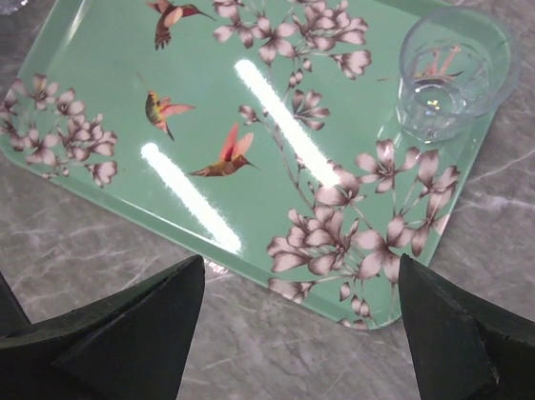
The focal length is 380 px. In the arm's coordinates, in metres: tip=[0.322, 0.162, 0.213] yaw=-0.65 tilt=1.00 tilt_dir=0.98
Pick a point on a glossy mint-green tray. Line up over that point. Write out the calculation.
Glossy mint-green tray: at (310, 205)
Where the gripper would land: (328, 266)
Offset right in the image ≈ -0.017 m
Offset up in the image ≈ 0.056 m
Image right, in the arm's axes = (cos(yaw), sin(yaw)) = (cos(-0.65), sin(-0.65)) = (0.796, -0.605)
Image up, in the arm's axes = (-sin(yaw), cos(yaw)) = (0.605, 0.796)
Move = offset right × image right + offset up × image up = -0.017 × (0.796, -0.605) + 0.056 × (0.605, 0.796) = (0.020, 0.055) m
Target = tip + move = (0.322, 0.162) + (0.020, 0.055) = (0.342, 0.217) m
Length of the move = √(0.020² + 0.055²) = 0.059 m
Already lined up (within 0.02 m)? 0.059 ≥ 0.02, so no
